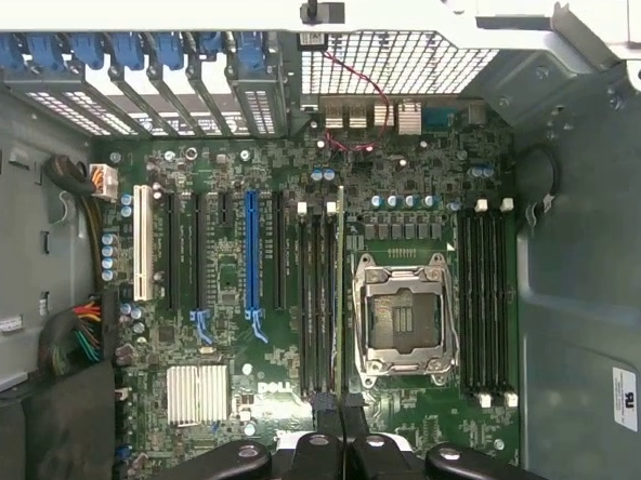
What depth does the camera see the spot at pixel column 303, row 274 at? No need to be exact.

Depth: 13 in.

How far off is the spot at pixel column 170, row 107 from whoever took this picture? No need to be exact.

Somewhere near 11 in.

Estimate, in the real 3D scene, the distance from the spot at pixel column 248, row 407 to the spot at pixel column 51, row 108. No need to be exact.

Around 10 in, point to point.

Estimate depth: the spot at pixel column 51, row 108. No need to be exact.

It's 10 in away.

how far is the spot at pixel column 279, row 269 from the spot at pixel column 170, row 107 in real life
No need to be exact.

About 5 in, straight-line.

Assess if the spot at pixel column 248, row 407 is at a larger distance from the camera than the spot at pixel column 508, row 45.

Yes

